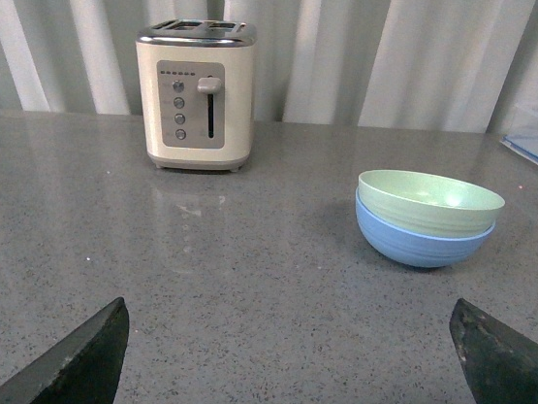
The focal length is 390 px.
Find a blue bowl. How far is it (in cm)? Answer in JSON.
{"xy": [412, 249], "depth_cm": 35.1}
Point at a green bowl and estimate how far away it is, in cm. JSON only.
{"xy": [421, 203], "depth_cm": 33.1}
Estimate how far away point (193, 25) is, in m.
0.615
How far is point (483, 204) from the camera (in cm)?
38.6
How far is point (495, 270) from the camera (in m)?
0.393
